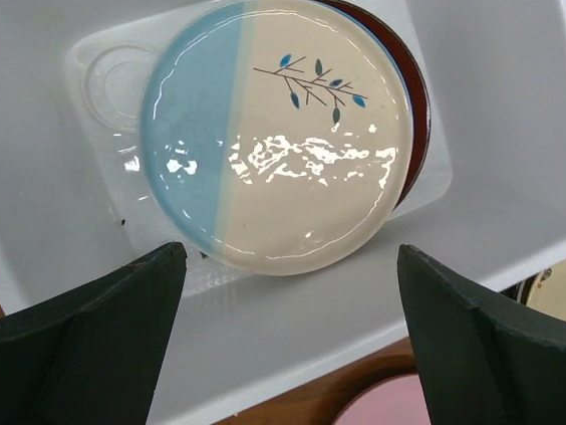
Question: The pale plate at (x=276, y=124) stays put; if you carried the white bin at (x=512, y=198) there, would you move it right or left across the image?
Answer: left

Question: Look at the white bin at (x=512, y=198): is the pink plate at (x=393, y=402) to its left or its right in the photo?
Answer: left

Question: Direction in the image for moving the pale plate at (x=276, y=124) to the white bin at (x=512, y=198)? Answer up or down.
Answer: down

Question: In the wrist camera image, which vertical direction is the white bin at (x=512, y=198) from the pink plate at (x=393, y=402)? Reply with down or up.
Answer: up

